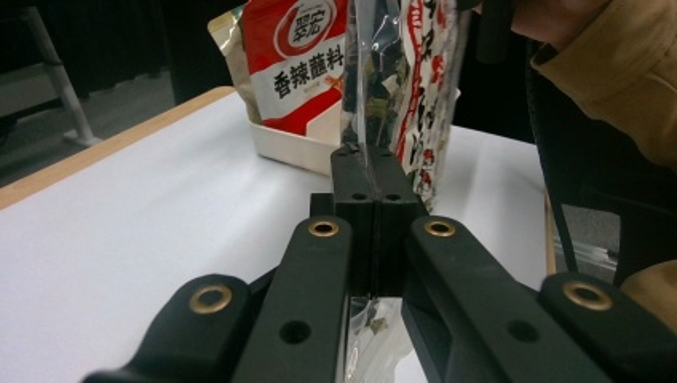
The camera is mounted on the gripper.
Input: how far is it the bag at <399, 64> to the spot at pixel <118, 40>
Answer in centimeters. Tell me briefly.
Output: Around 255.1 centimetres, point to point.
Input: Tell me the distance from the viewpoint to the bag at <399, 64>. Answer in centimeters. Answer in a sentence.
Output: The camera is 12.6 centimetres from the bag at <399, 64>.
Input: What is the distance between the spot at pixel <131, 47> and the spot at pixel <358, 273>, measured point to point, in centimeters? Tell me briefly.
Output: About 264.4 centimetres apart.
